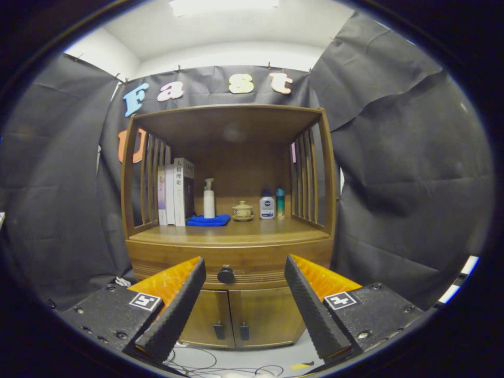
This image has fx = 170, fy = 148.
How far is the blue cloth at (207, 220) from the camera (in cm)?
61.0
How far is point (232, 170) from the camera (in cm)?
71.6
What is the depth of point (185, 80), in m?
1.035
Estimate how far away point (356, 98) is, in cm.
64.9
